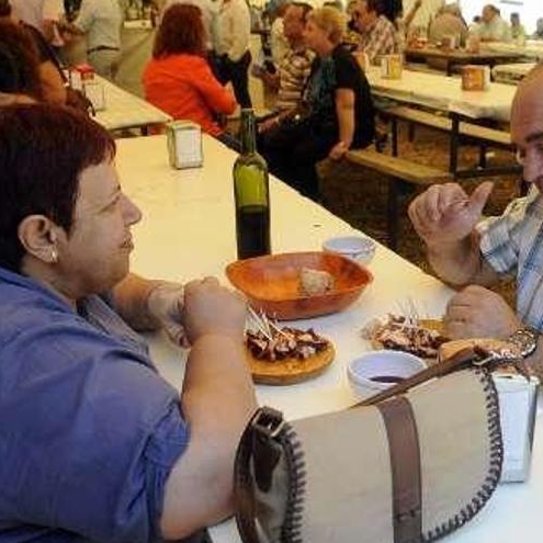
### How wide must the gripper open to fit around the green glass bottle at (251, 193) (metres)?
Edge to edge, the green glass bottle at (251, 193) spans 0.073 metres.

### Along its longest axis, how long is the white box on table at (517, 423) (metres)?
The actual length of the white box on table at (517, 423) is close to 0.151 metres.

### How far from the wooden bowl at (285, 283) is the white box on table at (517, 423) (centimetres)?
The wooden bowl at (285, 283) lies at a distance from the white box on table at (517, 423) of about 76.8 centimetres.

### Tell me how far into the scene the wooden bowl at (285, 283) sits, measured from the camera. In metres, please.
In camera coordinates, the wooden bowl at (285, 283) has a depth of 2.439 metres.

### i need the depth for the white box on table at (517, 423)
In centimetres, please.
The white box on table at (517, 423) is at a depth of 177.1 centimetres.

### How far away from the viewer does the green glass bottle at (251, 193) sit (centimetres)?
The camera is separated from the green glass bottle at (251, 193) by 270.7 centimetres.

